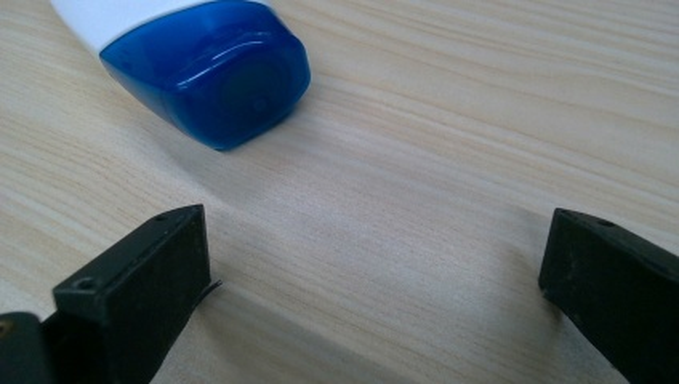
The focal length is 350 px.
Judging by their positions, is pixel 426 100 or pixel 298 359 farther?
pixel 426 100

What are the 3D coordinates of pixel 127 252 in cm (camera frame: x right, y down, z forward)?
(-3.7, 1.0, 6.0)

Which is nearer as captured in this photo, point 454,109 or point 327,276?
point 327,276

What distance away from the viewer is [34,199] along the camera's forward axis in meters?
0.107

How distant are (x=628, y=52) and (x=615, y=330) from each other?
127mm

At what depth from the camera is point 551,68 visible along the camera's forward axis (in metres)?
0.133

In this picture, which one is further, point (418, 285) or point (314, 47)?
point (314, 47)

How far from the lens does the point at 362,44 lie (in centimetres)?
13.9

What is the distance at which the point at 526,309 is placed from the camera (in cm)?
9.2

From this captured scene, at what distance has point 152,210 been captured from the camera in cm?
10.5

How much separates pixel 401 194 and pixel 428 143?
0.072ft

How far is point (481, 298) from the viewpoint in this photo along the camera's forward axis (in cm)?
9.3

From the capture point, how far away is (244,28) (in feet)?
0.312

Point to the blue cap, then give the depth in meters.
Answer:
(213, 72), 0.091 meters

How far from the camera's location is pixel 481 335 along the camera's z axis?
0.089m

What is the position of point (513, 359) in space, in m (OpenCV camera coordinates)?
(0.044, 0.042, 0.086)

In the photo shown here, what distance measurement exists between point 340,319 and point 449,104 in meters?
0.083

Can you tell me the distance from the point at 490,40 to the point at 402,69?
0.134 feet
